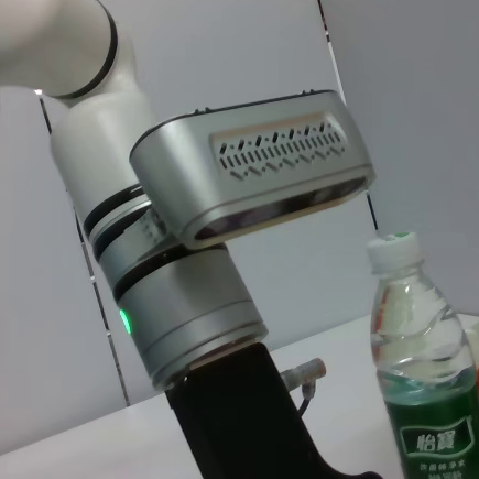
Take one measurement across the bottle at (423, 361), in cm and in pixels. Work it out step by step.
True span ≈ 5.8 cm
Opposite edges: (377, 372), (471, 350)
Apparent span = √((471 − 377)² + (372 − 350)²) = 97 px
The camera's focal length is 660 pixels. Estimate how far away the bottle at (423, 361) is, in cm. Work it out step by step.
Depth = focal length × true span ÷ apparent span = 660 × 5.8 ÷ 97 = 39.5 cm
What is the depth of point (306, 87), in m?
0.946
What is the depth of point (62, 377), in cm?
83.9
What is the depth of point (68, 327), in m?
0.842
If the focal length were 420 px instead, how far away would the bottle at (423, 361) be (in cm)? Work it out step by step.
Depth = focal length × true span ÷ apparent span = 420 × 5.8 ÷ 97 = 25.1 cm
